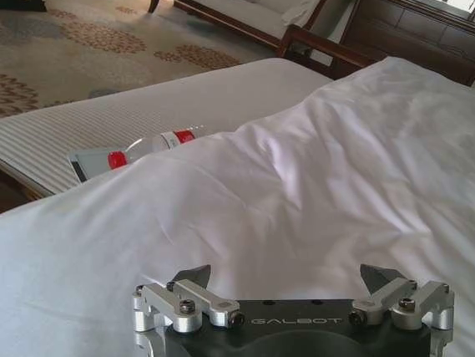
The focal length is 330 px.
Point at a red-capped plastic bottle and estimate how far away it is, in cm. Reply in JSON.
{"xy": [168, 140], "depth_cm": 57.3}
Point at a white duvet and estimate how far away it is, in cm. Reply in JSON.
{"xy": [397, 170], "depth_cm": 49.6}
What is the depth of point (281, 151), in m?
0.399
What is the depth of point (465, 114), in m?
0.915
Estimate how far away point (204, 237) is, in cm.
24.7
